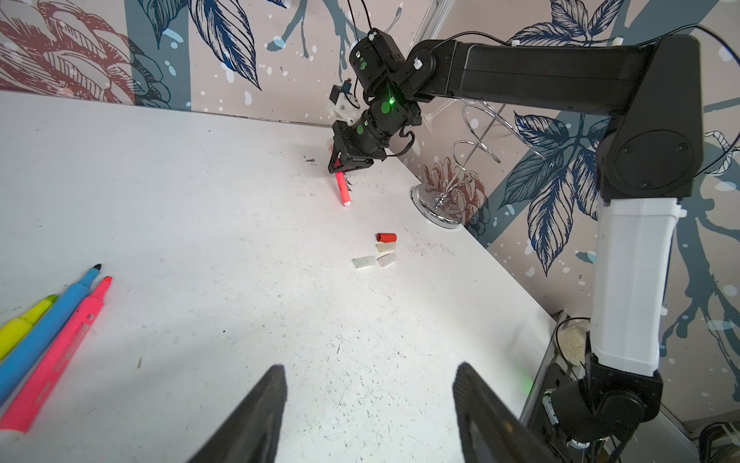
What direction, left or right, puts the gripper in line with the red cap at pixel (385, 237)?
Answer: right
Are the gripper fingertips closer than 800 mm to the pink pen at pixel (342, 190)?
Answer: Yes
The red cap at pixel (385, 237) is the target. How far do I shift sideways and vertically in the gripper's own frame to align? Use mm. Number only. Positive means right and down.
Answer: (38, 151)
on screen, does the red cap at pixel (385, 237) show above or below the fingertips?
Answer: Above
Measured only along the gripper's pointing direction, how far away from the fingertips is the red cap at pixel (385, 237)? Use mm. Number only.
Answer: 367
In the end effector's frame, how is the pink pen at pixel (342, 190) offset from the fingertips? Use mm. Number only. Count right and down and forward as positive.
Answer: (-46, 88, 437)
